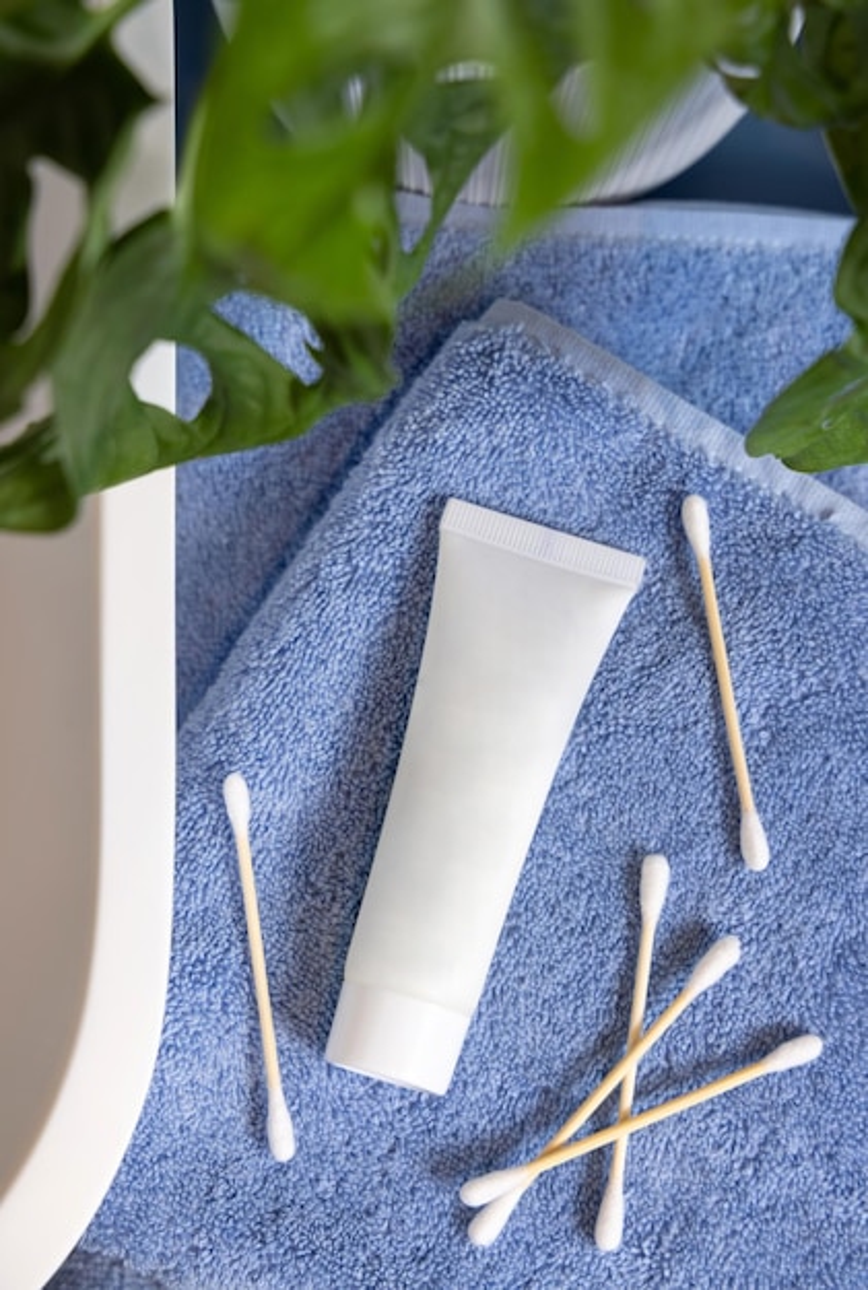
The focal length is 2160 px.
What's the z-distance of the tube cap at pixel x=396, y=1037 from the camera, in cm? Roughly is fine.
38 centimeters
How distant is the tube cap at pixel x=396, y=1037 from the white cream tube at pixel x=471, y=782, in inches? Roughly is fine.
2 inches
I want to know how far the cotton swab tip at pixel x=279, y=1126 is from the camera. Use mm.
397 millimeters
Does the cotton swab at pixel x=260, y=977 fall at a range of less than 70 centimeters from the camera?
Yes
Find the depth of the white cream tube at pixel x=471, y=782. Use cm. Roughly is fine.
39 centimeters
